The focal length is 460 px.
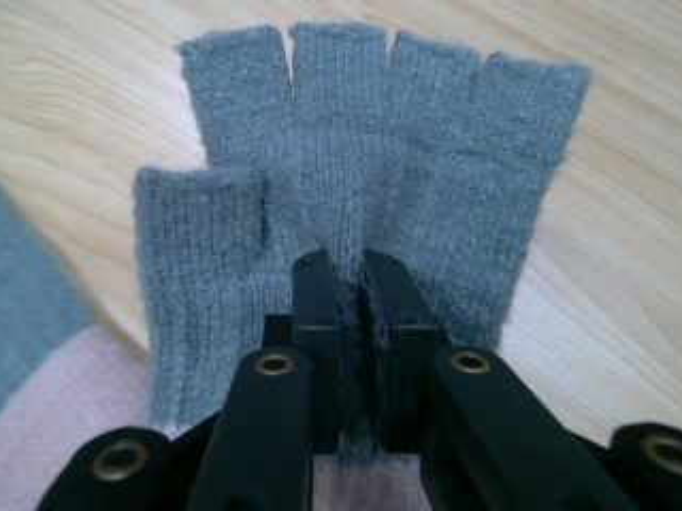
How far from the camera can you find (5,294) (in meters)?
0.199

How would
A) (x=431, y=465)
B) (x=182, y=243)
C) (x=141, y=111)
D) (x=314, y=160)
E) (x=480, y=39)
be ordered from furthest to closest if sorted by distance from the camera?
(x=480, y=39), (x=141, y=111), (x=314, y=160), (x=182, y=243), (x=431, y=465)

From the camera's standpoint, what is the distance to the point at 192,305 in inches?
5.34

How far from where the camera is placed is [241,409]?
6.0 centimetres

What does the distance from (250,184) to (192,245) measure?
0.024 metres

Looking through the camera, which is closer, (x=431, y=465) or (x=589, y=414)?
(x=431, y=465)

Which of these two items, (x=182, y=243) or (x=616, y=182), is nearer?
(x=182, y=243)

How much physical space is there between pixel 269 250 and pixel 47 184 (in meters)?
0.148

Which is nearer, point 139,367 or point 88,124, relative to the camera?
point 139,367

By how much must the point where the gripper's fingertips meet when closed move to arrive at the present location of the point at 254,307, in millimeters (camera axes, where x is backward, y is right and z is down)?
(-24, -26, 7)

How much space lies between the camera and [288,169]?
15.0 centimetres

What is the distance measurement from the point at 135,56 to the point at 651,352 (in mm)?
292

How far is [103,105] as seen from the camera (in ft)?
0.762

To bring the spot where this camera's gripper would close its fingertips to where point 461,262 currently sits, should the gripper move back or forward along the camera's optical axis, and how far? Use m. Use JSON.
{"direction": "forward", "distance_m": 0.028}

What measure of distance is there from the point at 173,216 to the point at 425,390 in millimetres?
82

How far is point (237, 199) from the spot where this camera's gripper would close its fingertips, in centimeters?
4.2

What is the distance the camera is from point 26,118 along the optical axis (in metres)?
0.227

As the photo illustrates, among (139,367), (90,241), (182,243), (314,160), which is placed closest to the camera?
(182,243)

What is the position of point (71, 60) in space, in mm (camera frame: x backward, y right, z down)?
(-239, -146, -106)

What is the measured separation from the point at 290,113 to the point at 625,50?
0.208 metres

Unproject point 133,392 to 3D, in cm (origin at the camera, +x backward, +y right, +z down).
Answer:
(-17.7, -8.3, 5.5)

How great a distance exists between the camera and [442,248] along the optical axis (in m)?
0.142

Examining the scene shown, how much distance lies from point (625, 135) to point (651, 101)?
0.085 feet

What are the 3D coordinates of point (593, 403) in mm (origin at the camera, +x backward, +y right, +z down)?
(-206, 108, 63)

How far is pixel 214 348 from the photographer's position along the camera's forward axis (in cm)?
14.1

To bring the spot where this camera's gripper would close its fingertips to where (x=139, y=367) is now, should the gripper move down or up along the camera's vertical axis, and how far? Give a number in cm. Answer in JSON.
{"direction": "down", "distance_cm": 3.8}

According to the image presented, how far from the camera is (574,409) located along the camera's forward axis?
0.204m
